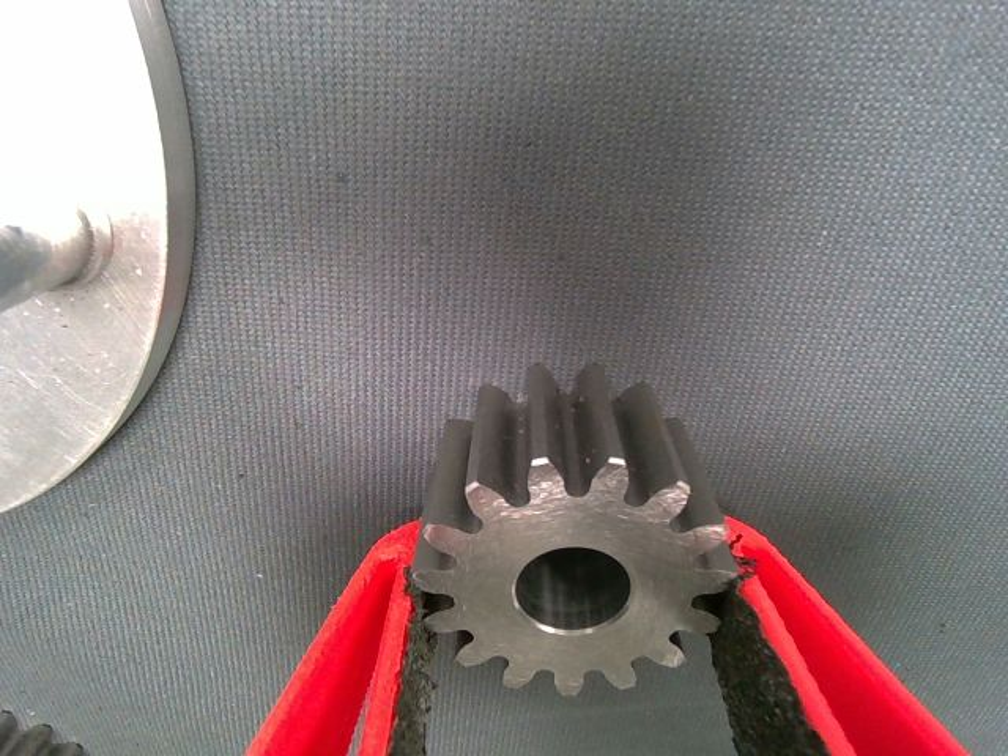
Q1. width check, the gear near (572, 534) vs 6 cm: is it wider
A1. no

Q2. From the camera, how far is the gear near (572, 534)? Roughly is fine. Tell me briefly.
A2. In camera coordinates, the gear near (572, 534) has a depth of 7 cm.

